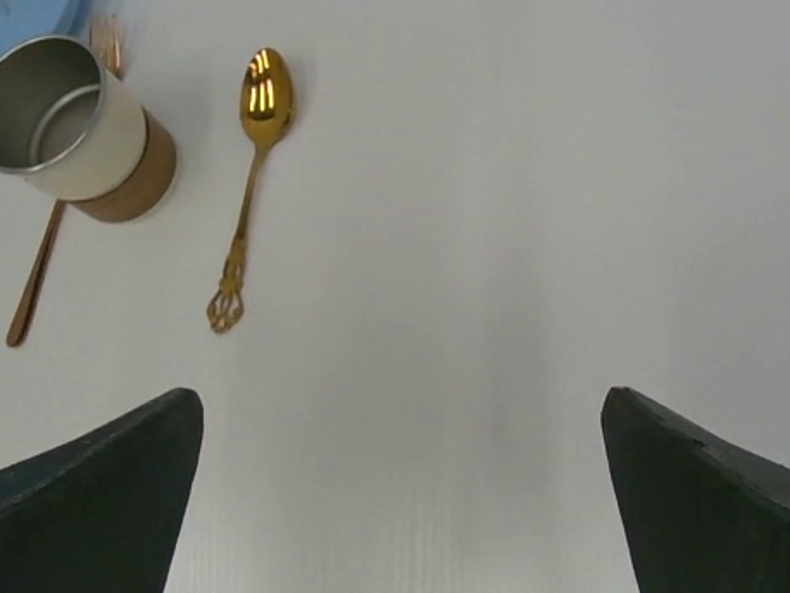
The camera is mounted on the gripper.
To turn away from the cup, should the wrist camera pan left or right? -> right
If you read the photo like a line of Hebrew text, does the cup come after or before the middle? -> after
